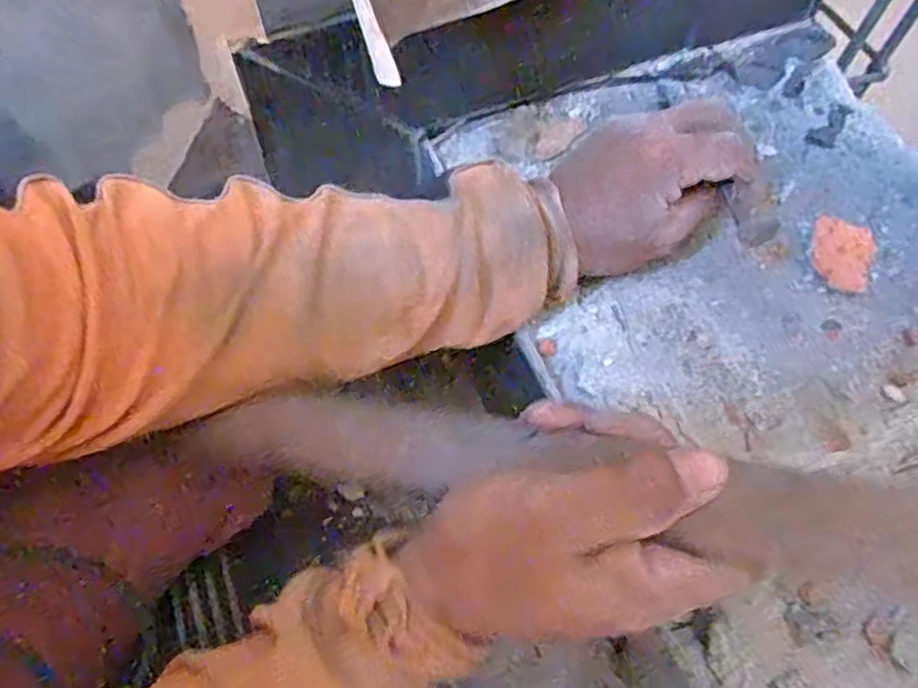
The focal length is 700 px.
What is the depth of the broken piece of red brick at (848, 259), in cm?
41.0
